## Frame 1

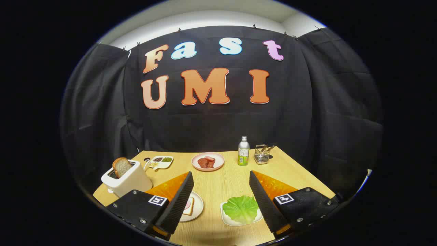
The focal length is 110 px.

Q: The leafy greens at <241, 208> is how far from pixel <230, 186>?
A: 15.7 centimetres.
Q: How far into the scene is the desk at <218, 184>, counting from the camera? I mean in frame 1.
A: 46.5 centimetres.
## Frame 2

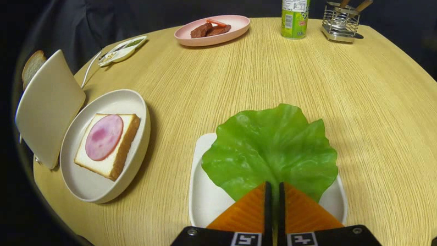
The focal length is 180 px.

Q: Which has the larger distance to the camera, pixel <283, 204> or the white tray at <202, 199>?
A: The white tray at <202, 199>.
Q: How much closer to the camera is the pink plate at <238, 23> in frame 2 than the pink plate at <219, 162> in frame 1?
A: 20.4 centimetres.
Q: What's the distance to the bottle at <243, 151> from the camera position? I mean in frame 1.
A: 58.4 centimetres.
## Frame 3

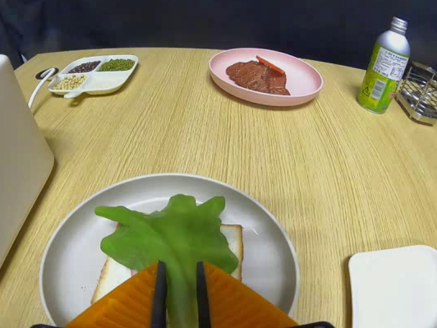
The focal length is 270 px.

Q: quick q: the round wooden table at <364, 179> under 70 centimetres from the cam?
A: Yes.
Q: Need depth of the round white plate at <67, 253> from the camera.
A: 19.4 centimetres.
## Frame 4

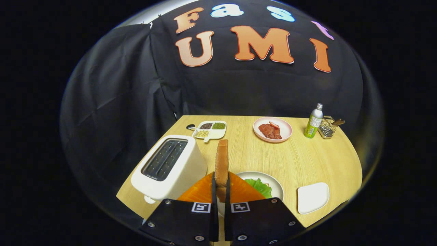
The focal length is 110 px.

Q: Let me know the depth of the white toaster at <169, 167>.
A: 21.3 centimetres.
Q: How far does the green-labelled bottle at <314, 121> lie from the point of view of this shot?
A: 39.3 centimetres.
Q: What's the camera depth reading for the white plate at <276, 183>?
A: 27.4 centimetres.
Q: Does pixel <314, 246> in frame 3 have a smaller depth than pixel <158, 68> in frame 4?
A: Yes.
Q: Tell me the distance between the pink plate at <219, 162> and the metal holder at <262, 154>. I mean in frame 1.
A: 26.4 centimetres.
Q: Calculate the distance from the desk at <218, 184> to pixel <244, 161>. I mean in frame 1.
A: 21.5 centimetres.
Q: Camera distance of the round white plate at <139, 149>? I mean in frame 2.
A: 19.1 centimetres.
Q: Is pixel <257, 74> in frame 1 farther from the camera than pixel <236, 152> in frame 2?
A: Yes.
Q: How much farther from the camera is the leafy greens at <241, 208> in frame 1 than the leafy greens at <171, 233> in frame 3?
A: 12.9 centimetres.
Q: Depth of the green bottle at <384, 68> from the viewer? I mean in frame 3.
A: 36.9 centimetres.
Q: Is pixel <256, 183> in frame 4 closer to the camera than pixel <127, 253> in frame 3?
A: No.
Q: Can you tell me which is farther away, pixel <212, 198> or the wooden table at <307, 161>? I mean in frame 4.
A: The wooden table at <307, 161>.
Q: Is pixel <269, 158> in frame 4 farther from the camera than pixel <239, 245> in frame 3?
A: Yes.
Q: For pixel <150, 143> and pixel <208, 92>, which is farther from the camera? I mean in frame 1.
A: Pixel <150, 143>.
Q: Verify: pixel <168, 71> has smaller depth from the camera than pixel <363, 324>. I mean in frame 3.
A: No.
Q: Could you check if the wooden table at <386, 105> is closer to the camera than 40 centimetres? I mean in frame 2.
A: Yes.
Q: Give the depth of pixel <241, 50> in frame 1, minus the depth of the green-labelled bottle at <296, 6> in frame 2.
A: 39.1 centimetres.
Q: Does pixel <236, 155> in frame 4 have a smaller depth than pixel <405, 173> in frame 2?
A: No.
